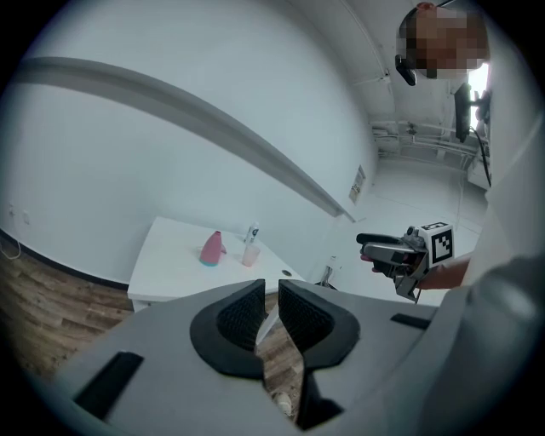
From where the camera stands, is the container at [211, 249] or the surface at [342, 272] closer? The container at [211, 249]
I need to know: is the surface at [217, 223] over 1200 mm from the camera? No
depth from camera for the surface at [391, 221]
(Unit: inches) 77.7 in
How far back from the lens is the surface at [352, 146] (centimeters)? 145.5 cm
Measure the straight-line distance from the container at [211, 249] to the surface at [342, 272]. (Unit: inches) 106.6 in
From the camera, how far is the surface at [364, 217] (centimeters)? 234.0 cm
